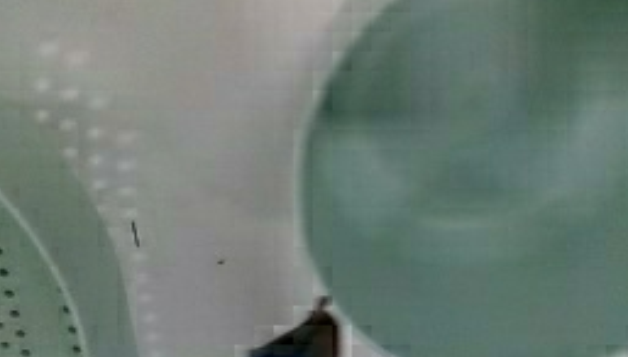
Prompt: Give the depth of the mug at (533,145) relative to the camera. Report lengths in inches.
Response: 10.0 in

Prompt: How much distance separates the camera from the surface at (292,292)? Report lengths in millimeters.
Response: 261 mm

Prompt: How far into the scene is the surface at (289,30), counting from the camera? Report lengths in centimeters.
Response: 26.8 cm

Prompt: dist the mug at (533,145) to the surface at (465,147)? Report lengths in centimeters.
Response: 2.3 cm

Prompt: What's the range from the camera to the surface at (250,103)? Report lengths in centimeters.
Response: 27.1 cm

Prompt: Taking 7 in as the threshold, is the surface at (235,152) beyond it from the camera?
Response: yes

